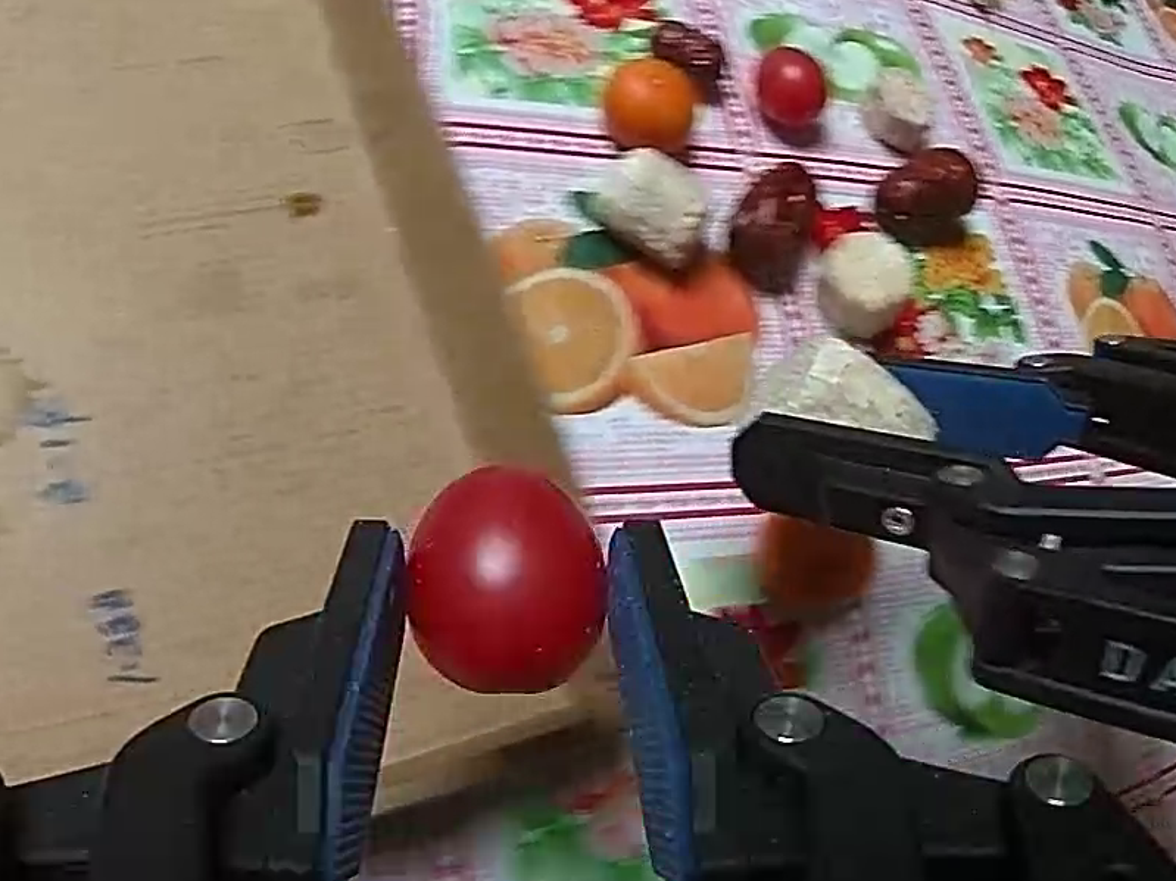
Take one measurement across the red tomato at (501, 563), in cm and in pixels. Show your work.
Actual span ≈ 3.2 cm
Endpoints: (501, 466), (501, 694)
Apparent span = 694 - 466 = 228 px
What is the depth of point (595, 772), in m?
0.204
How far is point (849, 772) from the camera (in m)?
0.070
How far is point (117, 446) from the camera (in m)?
0.208
